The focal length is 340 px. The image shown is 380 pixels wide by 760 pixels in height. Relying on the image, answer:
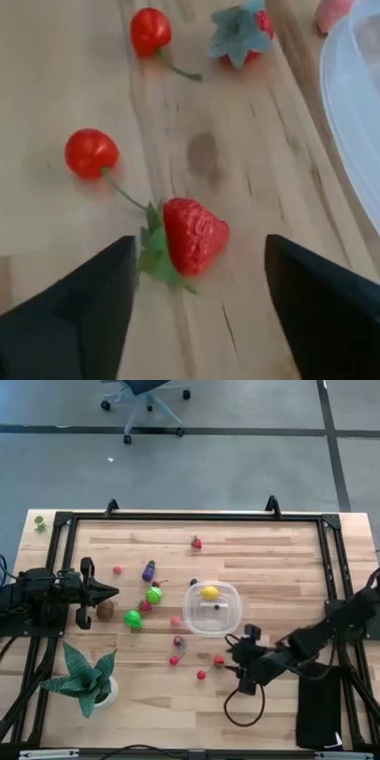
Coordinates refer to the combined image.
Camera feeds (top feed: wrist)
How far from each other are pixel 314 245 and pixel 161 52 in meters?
0.146

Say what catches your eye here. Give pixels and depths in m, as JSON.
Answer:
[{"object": "red strawberry", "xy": [191, 234], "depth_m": 0.135}]

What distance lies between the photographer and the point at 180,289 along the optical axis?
158 millimetres

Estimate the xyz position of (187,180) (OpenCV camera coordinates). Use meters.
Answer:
(-0.002, -0.005, 0.181)

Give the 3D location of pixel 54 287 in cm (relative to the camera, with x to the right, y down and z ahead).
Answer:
(-2.8, 2.0, 6.8)

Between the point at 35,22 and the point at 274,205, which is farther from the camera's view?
the point at 35,22

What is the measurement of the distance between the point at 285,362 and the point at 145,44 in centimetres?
18.1

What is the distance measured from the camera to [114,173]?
0.179 metres

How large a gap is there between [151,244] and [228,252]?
4.1 cm

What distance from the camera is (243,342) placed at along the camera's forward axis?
0.151 metres

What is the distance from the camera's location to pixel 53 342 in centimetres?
4.8

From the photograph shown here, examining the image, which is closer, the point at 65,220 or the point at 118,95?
the point at 65,220

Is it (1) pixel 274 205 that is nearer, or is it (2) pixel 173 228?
(2) pixel 173 228

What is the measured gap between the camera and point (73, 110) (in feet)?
0.645

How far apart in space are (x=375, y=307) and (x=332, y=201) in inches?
4.77

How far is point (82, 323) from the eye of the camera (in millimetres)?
59

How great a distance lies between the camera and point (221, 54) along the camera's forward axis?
0.200 meters

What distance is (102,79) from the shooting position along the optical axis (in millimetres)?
208
